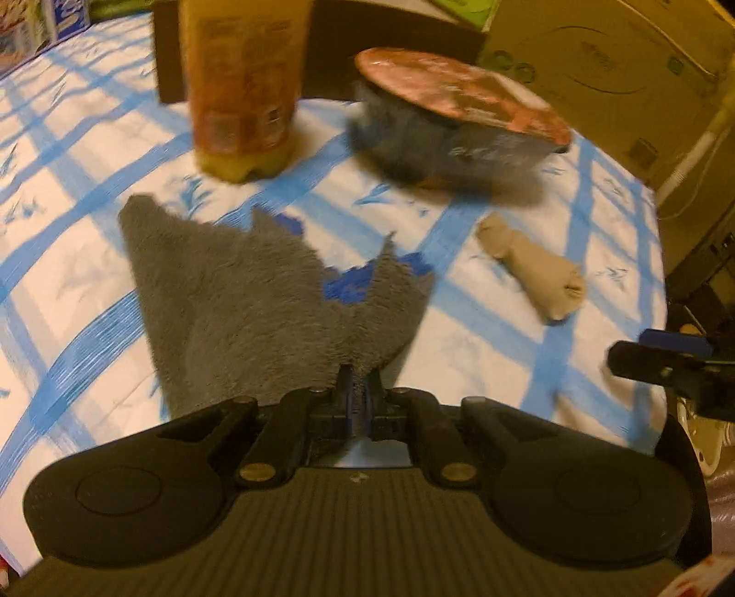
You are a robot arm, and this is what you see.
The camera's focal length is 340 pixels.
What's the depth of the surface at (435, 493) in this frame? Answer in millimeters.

Approximately 52 mm.

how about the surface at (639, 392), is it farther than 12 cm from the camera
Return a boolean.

True

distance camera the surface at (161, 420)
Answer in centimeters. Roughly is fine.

Approximately 14 cm.

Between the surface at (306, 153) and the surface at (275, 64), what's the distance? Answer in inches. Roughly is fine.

Approximately 4 in.

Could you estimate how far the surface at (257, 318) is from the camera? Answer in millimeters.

Approximately 152 mm.

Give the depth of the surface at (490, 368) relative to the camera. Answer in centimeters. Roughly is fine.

Approximately 20 cm.

